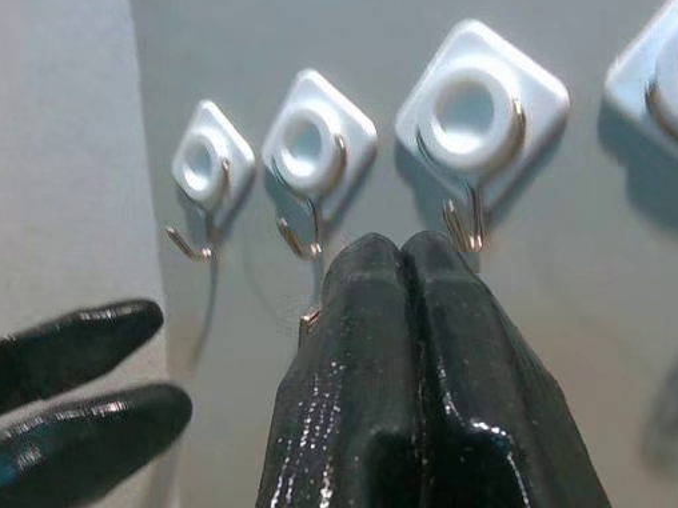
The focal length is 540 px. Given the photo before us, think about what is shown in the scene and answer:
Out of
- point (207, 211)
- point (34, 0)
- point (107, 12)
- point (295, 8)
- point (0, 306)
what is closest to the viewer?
point (295, 8)

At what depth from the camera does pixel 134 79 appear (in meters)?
0.263

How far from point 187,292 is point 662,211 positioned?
0.198 meters

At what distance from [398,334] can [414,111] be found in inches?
4.17

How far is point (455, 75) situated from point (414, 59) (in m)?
0.021

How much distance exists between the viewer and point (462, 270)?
0.263 feet

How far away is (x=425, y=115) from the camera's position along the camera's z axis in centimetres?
15.1

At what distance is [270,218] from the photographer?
0.210 m

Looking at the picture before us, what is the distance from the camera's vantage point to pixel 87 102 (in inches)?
11.50

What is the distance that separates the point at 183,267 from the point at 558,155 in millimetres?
177

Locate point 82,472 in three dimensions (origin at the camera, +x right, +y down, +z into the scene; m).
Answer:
(-0.068, 0.058, 0.150)

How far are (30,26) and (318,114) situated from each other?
263 millimetres

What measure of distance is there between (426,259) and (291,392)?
0.031 m

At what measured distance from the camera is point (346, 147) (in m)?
0.178

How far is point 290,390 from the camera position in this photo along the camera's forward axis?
6.4cm

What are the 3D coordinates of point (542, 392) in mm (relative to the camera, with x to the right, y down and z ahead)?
(23, 16, 62)

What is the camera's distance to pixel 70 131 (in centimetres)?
30.7

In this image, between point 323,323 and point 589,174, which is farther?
point 589,174

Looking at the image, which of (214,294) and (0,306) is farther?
(0,306)

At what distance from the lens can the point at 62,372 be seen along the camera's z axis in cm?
22.2

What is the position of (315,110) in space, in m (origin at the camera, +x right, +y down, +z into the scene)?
(-0.008, -0.050, 0.183)

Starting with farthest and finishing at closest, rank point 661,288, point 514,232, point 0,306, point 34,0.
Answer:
point 0,306 > point 34,0 > point 514,232 > point 661,288

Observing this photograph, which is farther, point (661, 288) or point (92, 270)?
point (92, 270)
